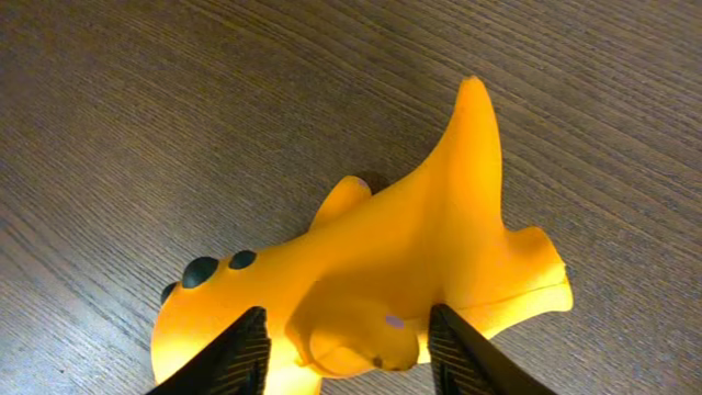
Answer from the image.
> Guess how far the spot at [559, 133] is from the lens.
155 millimetres
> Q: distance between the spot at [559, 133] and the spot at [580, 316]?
79 millimetres
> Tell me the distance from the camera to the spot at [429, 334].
97 millimetres
